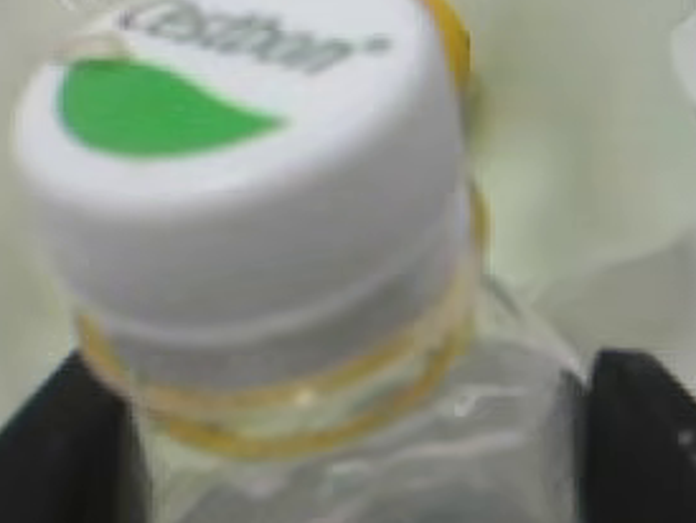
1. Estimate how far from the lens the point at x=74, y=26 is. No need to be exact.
34 centimetres.
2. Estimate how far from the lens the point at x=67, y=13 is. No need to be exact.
34 centimetres.
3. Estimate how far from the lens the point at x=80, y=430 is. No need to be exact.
10 centimetres.
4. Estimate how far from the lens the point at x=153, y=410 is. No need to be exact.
10 centimetres.
